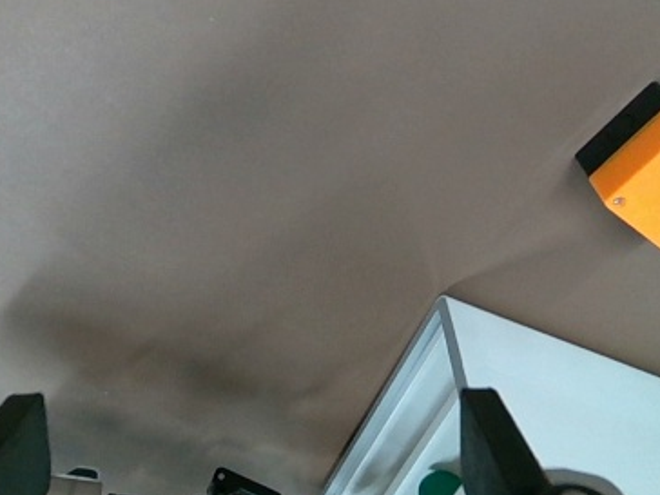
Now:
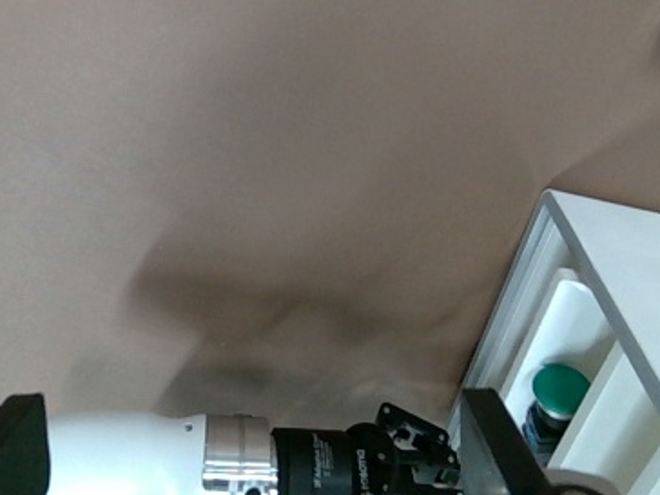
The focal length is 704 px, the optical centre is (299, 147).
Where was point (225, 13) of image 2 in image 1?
[155, 78]
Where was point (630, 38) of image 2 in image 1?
[539, 169]
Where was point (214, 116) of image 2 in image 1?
[130, 173]
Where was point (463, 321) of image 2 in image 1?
[346, 405]
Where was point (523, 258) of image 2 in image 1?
[411, 357]
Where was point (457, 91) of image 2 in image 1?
[370, 189]
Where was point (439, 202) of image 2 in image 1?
[338, 290]
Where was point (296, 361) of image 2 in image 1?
[176, 420]
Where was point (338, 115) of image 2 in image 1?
[252, 192]
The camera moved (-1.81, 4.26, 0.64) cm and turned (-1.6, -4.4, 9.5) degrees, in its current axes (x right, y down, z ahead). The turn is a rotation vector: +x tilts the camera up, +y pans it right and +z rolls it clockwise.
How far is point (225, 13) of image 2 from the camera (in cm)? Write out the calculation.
Match in image 1: (155, 78)
Lens distortion: small
With the camera's turn undone = (155, 78) rotated by (1.6, 4.4, -9.5) degrees = (199, 79)
Parallax in y = 79 − 13 = 66 px
Pixels from centre = 79 − 147 = -68 px
Depth = (focal length × move down − pixels from centre × move ahead) ÷ parallax = (704 × 4.26 − (-68) × 0.64) ÷ 66 = (2999.04 − (-43.52)) ÷ 66 = 3042.56 ÷ 66 = 46.1 cm
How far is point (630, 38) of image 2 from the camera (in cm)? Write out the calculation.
Match in image 1: (539, 169)
Lens distortion: small
With the camera's turn undone = (539, 169) rotated by (1.6, 4.4, -9.5) degrees = (600, 104)
Parallax in y = 104 − 38 = 66 px
Pixels from centre = 104 − 147 = -43 px
Depth = (focal length × move down − pixels from centre × move ahead) ÷ parallax = (704 × 4.26 − (-43) × 0.64) ÷ 66 = (2999.04 − (-27.52)) ÷ 66 = 3026.56 ÷ 66 = 45.9 cm
